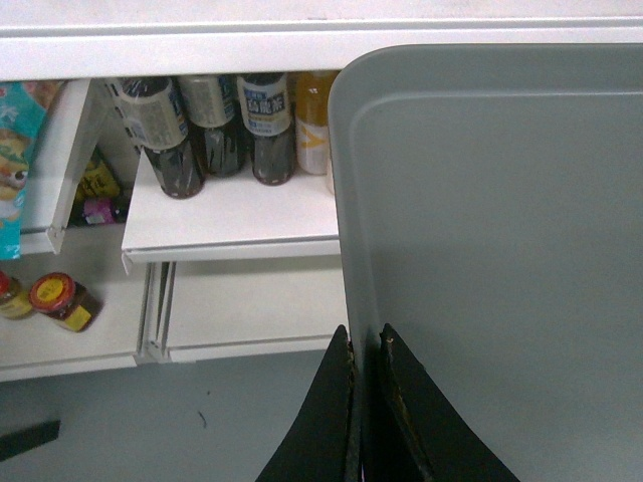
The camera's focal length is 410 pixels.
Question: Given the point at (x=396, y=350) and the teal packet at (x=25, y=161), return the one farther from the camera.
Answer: teal packet at (x=25, y=161)

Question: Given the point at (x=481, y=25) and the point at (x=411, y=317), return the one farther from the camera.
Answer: point at (x=481, y=25)

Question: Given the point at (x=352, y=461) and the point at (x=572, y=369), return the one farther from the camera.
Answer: point at (x=572, y=369)

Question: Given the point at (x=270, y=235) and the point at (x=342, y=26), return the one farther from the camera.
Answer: point at (x=270, y=235)

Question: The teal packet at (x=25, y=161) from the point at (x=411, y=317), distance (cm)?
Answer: 59.1

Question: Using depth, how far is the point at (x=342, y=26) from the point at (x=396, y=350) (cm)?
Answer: 29.2

